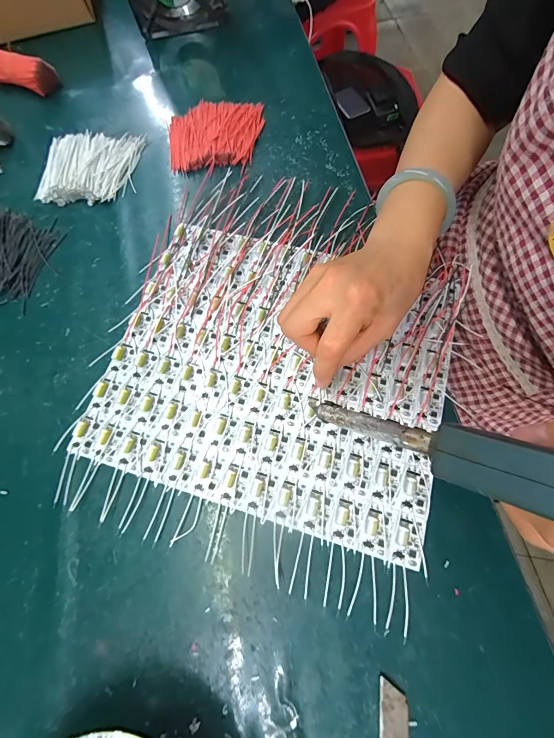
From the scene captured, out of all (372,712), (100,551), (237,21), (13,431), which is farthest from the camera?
(237,21)

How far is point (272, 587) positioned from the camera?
251 mm

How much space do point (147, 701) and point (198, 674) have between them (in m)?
0.035

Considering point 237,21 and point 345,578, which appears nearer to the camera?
point 345,578

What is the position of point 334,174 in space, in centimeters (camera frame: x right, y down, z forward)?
(6.4, -21.7, 35.6)

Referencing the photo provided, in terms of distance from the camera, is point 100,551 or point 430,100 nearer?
point 100,551

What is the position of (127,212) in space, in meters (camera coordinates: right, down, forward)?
(-0.162, -0.171, 0.360)

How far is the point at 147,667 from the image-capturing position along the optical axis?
24.6 cm

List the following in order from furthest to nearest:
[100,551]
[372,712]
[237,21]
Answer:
[237,21], [100,551], [372,712]

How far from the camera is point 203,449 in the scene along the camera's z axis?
0.925 ft

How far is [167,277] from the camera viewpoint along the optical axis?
328 mm

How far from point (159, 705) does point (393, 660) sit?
157 millimetres

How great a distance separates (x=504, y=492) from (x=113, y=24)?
709mm

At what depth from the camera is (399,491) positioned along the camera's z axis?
0.260 meters

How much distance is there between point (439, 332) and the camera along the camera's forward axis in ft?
0.955

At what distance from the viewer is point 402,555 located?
0.250 m

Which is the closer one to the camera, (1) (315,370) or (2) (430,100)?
(1) (315,370)

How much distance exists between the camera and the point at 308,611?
0.799ft

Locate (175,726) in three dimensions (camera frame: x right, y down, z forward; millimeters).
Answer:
(-64, 229, 235)

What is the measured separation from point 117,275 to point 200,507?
0.775ft

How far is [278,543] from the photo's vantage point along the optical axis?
0.258m

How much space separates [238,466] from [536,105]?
1.014 ft

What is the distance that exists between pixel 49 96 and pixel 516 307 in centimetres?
60.3
